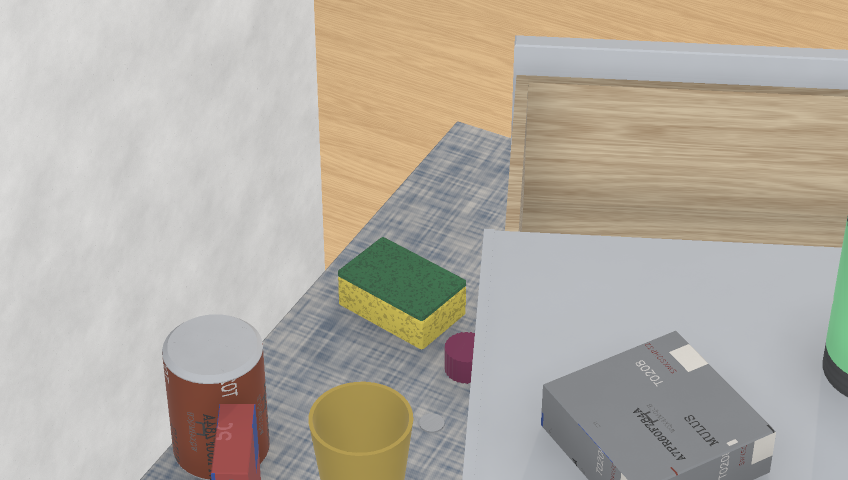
- Distance of the can at 210,380 from the lens? Use m.
= 1.4
- So how far away from us is the cap at 459,356 in this picture? Use m.
= 1.6
- Tell me the distance from the viewpoint to the box at 656,418. Use m.
= 1.0
- How far does the camera sit from the spot at 485,371? Use m.
= 1.0
- Give the depth of the spot at 190,405 relative to the camera. Use m.
= 1.5
- Quick one: the spot at 820,35 or the spot at 378,431, which is farther out from the camera?
= spot at 820,35
- Which sits further from the lens, the spot at 797,378 or the sponge at 402,292?
= sponge at 402,292
- quick q: the spot at 259,475 farther from cam than the spot at 576,70?
= yes
